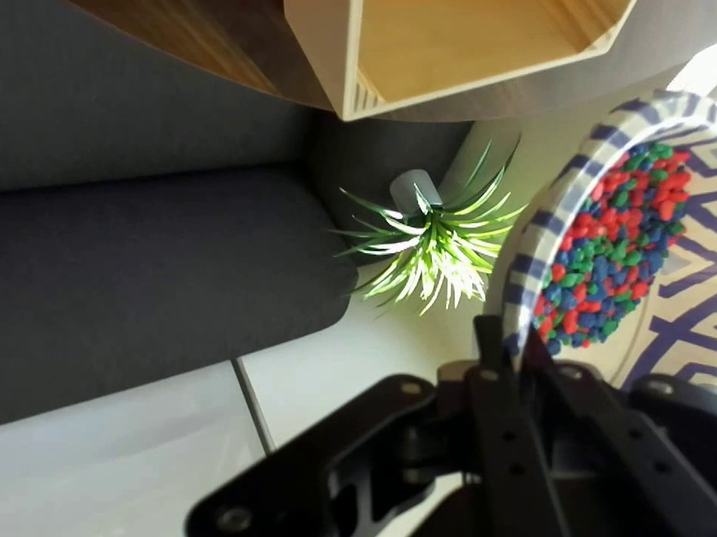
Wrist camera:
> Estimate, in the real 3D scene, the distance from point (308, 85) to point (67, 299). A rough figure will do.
76 cm.
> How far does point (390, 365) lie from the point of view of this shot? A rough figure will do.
107 cm.
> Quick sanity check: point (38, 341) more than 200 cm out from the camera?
No.
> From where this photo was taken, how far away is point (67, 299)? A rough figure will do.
89 cm.
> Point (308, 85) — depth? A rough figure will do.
27 cm.
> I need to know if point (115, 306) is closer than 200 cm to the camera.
Yes.
